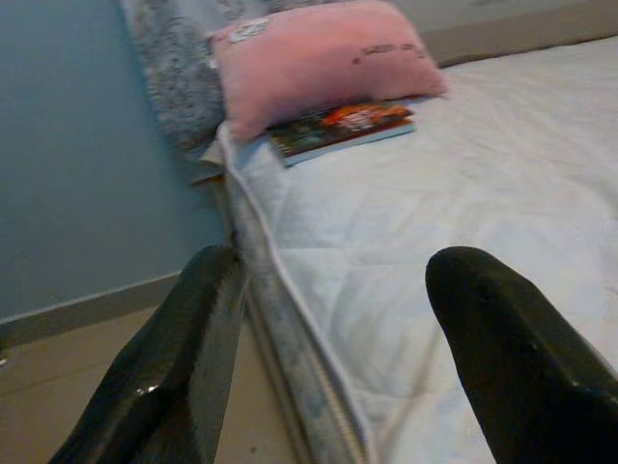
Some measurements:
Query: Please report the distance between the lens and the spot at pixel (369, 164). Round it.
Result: 51 centimeters, roughly.
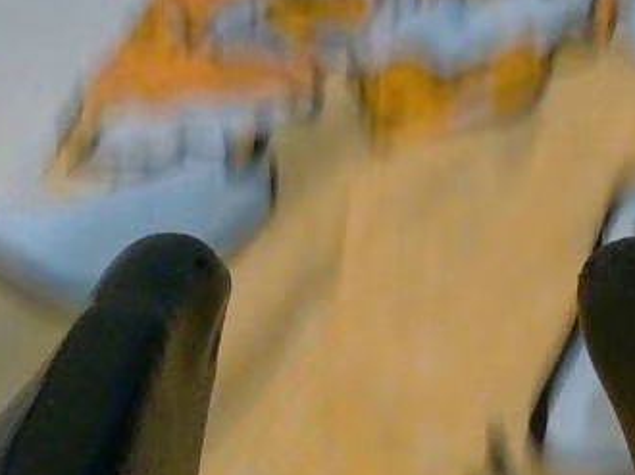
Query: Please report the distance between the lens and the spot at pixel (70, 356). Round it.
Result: 7 centimeters, roughly.
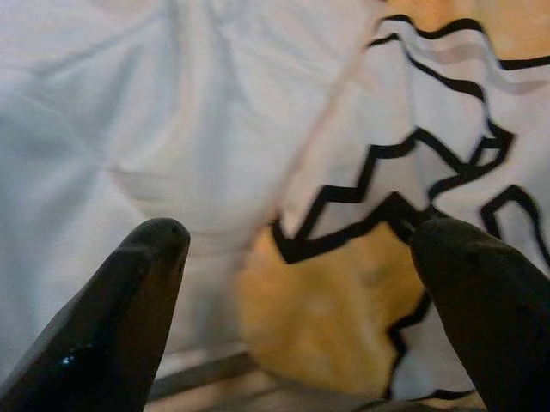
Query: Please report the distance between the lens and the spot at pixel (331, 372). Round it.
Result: 12 centimeters, roughly.
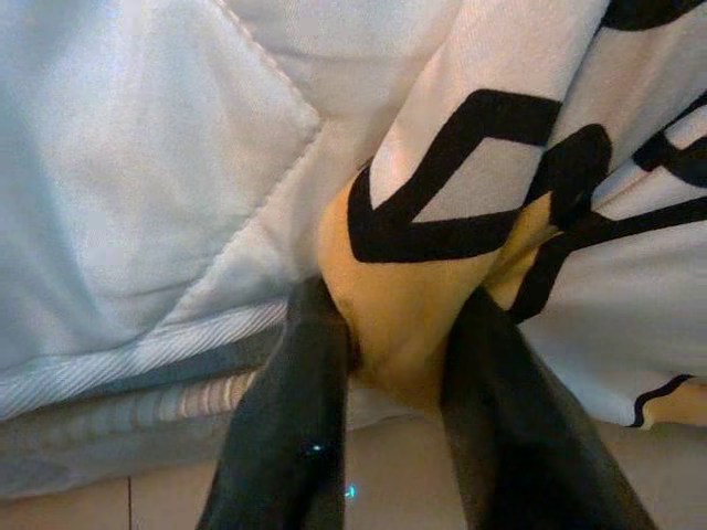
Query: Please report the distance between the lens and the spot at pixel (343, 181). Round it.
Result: 9 centimeters, roughly.
